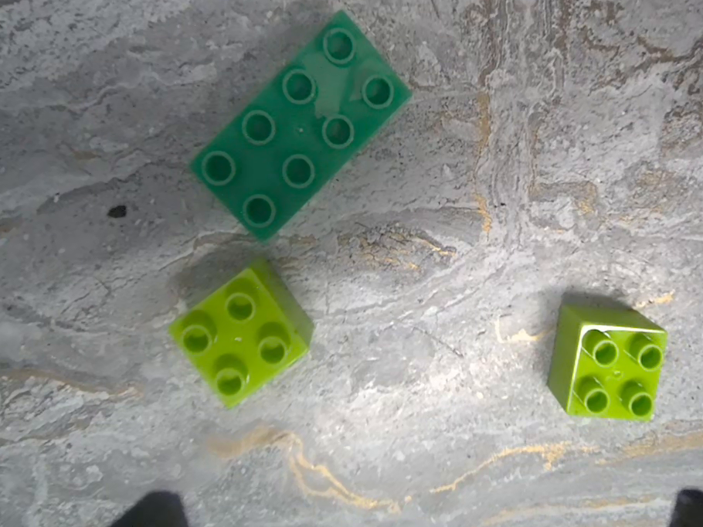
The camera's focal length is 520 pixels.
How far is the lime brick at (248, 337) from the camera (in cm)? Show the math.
Actual size ≈ 3.1 cm
Edges: (214, 292), (277, 375)
Size in pixels = sqrt((277 - 214)^2 + (375 - 292)^2) = 104 px
Depth = focal length * actual size / size in pixels = 520 * 3.1 / 104 = 15.5 cm
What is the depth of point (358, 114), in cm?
15.7
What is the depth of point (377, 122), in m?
0.157
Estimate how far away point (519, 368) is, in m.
0.195
